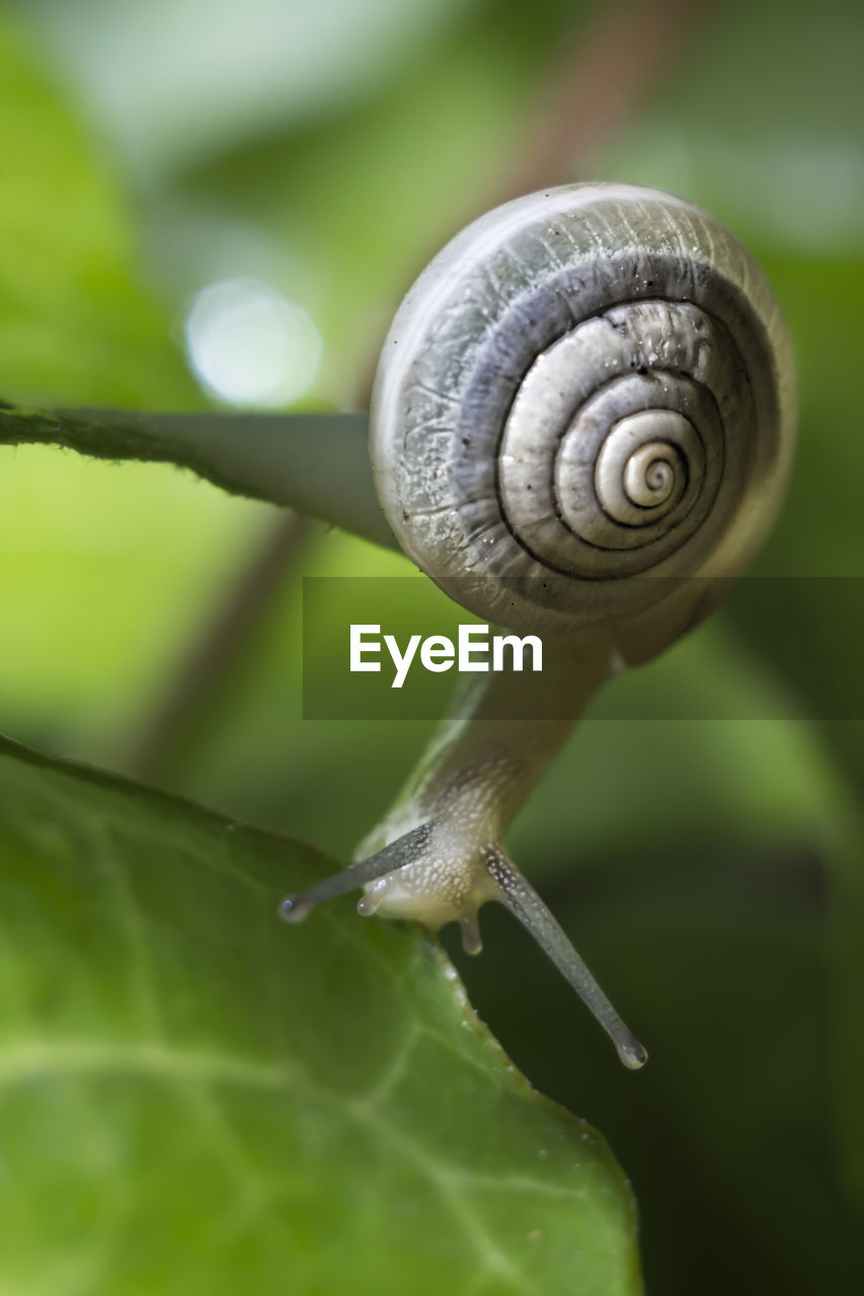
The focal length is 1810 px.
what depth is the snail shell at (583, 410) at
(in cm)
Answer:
5.5 centimetres.
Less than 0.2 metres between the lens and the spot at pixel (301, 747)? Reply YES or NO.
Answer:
YES
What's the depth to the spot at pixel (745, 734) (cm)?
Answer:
Depth: 8.1 centimetres.
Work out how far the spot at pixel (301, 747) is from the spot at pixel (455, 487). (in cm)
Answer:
Around 2.9 centimetres.
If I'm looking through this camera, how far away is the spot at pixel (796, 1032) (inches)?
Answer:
The depth is 2.7 inches.
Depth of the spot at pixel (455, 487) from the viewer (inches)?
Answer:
2.2 inches or so.
